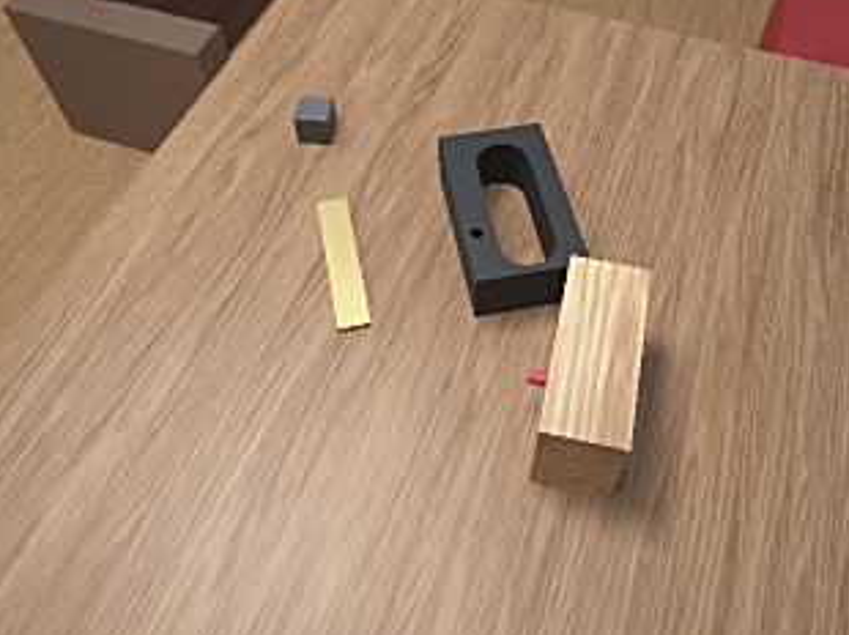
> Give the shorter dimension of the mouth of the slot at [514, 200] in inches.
2
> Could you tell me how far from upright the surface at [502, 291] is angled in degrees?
1
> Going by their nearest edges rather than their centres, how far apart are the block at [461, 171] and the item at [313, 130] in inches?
4
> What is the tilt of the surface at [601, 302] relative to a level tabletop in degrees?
0
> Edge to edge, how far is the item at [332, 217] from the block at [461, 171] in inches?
3
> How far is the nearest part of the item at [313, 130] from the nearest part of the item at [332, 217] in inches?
3
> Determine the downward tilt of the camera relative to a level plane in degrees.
58
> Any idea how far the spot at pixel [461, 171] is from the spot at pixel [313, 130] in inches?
6
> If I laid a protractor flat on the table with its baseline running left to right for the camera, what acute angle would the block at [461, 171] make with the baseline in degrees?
80
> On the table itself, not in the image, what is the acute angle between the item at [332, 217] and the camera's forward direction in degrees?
8
